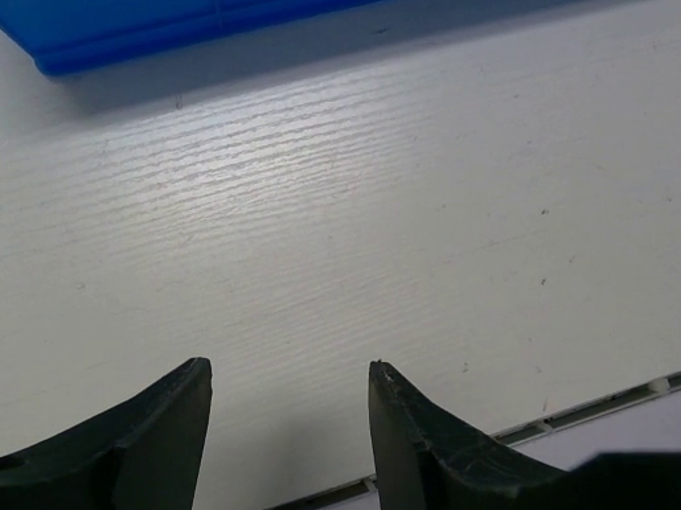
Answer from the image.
- Does the blue tray at column 73, row 31 lie on the left-hand or right-hand side of the gripper?
= left
- Looking down the gripper's axis, how far ahead of the tips is the blue tray at column 73, row 31? I need it in centimetres. Roughly is fine. Number only.
= 14
